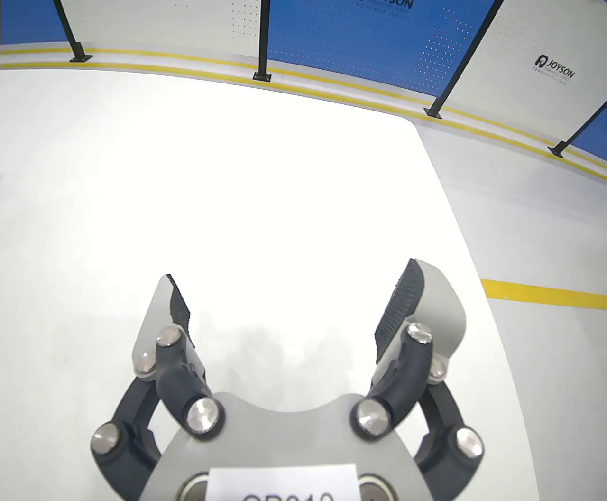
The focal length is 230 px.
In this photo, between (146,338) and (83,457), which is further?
(83,457)

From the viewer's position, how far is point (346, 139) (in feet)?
1.174

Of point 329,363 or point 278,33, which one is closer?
point 329,363

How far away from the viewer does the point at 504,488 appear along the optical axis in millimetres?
150

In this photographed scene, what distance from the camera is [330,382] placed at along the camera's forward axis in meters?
0.169

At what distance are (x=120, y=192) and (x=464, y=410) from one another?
15.32 inches

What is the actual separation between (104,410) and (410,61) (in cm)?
228.1

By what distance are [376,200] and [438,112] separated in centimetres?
226.5

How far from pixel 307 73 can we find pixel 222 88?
66.70 inches

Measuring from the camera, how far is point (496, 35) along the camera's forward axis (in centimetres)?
137.1

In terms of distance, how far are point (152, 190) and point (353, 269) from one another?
237mm

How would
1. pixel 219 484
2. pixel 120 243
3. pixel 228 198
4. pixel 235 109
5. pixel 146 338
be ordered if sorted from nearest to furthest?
pixel 219 484
pixel 146 338
pixel 120 243
pixel 228 198
pixel 235 109

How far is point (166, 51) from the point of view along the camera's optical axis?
1464mm

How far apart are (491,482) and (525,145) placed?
2968 mm

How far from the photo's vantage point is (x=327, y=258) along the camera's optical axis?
227 millimetres

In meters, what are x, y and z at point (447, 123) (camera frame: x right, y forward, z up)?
(1.309, 1.858, 1.181)

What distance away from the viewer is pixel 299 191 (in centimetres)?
27.6

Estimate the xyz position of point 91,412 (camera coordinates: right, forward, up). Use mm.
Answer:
(-135, 141, -99)

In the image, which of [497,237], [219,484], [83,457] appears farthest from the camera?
[497,237]

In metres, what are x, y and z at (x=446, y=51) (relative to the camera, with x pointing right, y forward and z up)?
(1.067, 1.445, 1.492)

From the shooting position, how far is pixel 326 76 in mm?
1670

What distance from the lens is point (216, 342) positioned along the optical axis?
0.174 m

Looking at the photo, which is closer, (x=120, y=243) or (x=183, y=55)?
(x=120, y=243)
